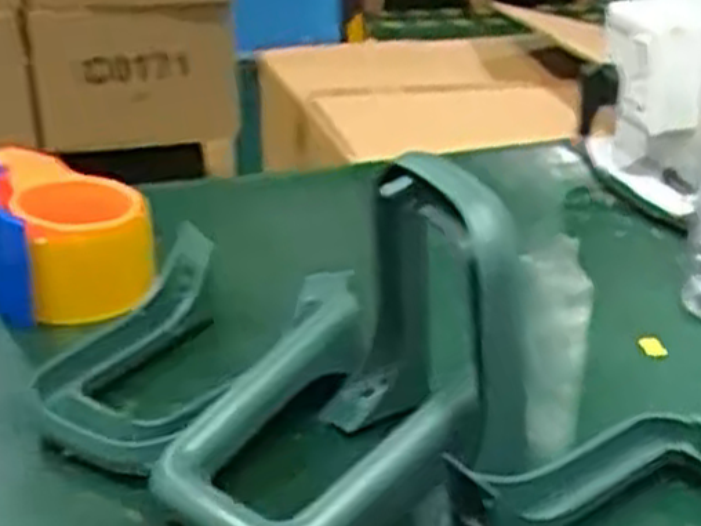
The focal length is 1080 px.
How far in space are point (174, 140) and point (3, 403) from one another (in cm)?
215.6

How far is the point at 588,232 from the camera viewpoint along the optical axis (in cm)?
80.9

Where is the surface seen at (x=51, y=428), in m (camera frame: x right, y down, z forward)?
(-0.155, 0.086, 0.566)

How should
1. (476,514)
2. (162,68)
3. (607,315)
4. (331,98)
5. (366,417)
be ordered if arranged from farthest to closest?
(162,68) > (331,98) > (607,315) > (366,417) > (476,514)

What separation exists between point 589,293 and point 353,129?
50.9cm

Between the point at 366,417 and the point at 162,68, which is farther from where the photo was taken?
the point at 162,68

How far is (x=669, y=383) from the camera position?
0.608 metres

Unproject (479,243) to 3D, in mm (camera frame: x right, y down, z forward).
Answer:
(56, -8, 467)

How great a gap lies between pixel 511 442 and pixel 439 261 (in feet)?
0.296

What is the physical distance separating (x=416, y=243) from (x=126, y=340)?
0.663 feet

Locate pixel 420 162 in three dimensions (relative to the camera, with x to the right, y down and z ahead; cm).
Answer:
(3.2, -4.6, 49.4)

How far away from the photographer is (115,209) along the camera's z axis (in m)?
0.716

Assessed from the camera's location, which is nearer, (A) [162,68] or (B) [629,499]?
(B) [629,499]

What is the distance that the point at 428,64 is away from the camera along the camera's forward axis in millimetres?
1273

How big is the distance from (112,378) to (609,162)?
49.7 cm

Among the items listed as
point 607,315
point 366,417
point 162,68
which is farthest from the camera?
point 162,68

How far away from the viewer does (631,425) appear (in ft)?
1.722

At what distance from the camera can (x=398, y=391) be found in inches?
22.08

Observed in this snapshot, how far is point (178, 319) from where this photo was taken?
65.3 centimetres

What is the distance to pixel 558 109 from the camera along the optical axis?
1.195 m

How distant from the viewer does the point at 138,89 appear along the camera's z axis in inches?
96.28

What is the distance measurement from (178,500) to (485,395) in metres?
0.146

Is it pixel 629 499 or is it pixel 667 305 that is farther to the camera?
pixel 667 305
